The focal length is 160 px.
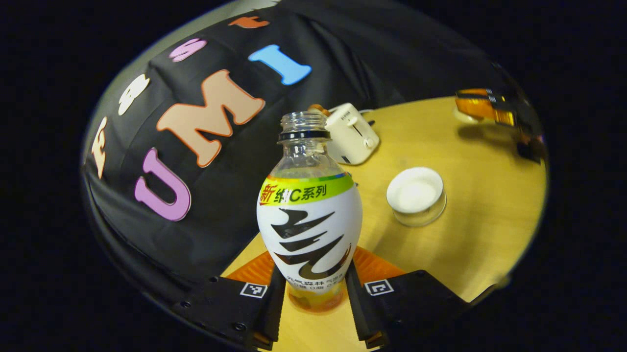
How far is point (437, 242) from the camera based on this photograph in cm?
16.2

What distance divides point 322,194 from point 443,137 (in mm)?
431

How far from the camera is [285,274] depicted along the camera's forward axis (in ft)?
0.275

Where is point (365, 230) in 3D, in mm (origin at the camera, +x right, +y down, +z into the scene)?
(96, 111, 279)

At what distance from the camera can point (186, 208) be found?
510 millimetres

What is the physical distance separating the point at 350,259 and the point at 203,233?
760 millimetres

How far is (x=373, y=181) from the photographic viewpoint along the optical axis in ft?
1.257

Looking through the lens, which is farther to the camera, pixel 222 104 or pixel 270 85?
pixel 270 85

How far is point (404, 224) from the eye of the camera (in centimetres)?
22.7

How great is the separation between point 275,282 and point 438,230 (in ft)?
0.772

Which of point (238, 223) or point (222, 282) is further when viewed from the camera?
point (238, 223)

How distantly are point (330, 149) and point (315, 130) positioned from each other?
0.411 metres

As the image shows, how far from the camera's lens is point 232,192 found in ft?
1.976

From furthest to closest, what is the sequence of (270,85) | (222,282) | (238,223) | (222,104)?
(238,223) > (270,85) > (222,104) > (222,282)

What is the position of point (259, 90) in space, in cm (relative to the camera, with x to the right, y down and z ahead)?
(-24.6, -43.6, 54.6)

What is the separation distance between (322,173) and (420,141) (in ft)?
1.397

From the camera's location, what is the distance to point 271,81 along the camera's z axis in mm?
556

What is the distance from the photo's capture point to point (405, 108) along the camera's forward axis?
1.879 feet

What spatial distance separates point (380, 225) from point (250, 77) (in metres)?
0.768

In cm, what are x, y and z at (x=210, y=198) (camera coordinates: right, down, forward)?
(-45.0, 9.1, 55.9)

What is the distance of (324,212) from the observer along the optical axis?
0.234 feet

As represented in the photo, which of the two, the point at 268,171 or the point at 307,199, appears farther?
the point at 268,171

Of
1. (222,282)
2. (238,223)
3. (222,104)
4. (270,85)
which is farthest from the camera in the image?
(238,223)
